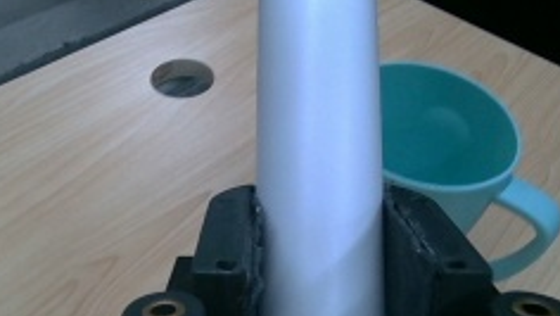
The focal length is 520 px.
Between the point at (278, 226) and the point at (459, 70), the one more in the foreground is the point at (278, 226).
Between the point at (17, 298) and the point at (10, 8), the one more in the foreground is the point at (17, 298).
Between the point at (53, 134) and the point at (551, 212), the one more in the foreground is the point at (551, 212).
